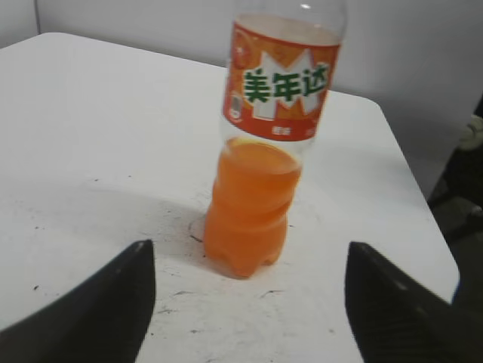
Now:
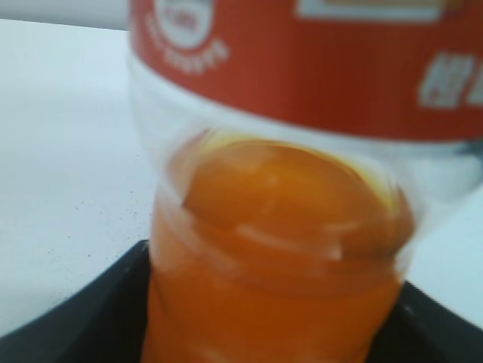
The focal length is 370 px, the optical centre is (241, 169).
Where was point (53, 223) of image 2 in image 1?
[160, 172]
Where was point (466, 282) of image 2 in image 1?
[361, 234]
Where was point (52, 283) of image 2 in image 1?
[161, 196]
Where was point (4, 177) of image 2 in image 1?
[134, 147]
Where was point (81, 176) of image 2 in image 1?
[172, 153]
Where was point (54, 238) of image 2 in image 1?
[161, 178]
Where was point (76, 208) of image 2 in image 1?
[170, 167]
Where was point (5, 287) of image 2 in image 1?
[141, 193]
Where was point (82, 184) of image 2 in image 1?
[173, 156]
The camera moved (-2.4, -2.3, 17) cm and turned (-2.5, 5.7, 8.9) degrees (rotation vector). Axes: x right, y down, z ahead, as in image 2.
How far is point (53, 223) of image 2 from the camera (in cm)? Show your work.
Match in image 1: (160, 172)
Lens distortion: small
With the camera's turn undone = (160, 172) rotated by (2.5, -5.7, -8.9) degrees = (121, 172)
Disparity in x = 121 - 53 = 68 px
Pixels from centre = 121 - 241 = -120 px
Depth = (focal length * move right - pixels from centre * move ahead) / disparity = (370 * (-2.4) - (-120) * 17) / 68 = (-888 - (-2040)) / 68 = 1152 / 68 = 16.9 cm
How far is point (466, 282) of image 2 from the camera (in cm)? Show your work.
Match in image 1: (361, 234)
Lens distortion: small
With the camera's turn undone = (361, 234) rotated by (2.5, -5.7, -8.9) degrees = (328, 200)
Disparity in x = 328 - 466 = -138 px
Pixels from centre = 328 - 241 = 87 px
Depth = (focal length * move right - pixels from centre * move ahead) / disparity = (370 * (-2.4) - 87 * 17) / (-138) = (-888 - 1479) / (-138) = -2367 / (-138) = 17.2 cm
